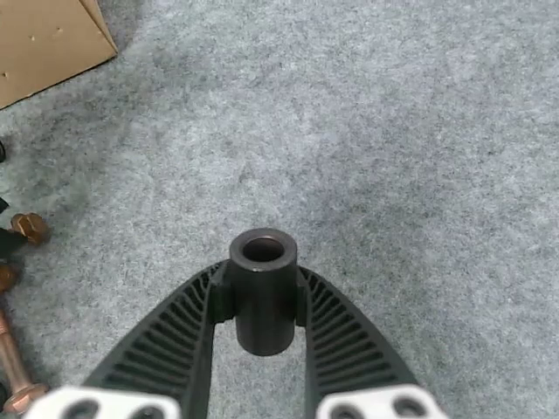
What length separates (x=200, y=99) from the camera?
262 mm

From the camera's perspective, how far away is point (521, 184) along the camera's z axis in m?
0.224

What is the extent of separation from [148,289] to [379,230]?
5.26 inches

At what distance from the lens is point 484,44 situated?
25.8 cm

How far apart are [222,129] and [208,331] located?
0.170m

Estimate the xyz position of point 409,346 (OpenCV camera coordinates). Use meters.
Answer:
(0.067, 0.071, 0.201)

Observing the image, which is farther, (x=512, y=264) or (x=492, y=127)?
(x=492, y=127)

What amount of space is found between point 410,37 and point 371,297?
0.174m

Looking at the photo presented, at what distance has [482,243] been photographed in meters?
0.215

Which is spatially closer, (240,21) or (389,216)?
(389,216)

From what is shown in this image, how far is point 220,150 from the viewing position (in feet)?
0.812

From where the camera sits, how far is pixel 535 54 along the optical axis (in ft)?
0.826

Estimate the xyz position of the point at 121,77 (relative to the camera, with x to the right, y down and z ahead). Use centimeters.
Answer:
(-10.5, -8.7, 27.4)

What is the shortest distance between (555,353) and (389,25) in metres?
0.217

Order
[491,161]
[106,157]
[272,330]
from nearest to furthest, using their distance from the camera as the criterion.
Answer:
[272,330] → [491,161] → [106,157]

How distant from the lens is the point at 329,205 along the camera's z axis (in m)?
0.230

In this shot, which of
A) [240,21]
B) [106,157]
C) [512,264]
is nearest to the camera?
[512,264]

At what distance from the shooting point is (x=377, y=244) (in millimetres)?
220

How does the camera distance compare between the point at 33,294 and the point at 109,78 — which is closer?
the point at 33,294

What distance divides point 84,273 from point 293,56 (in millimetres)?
189

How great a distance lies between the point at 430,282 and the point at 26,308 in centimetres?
22.3

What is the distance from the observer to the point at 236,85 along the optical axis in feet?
0.863

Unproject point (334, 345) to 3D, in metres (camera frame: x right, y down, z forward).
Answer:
(0.014, 0.033, 0.093)
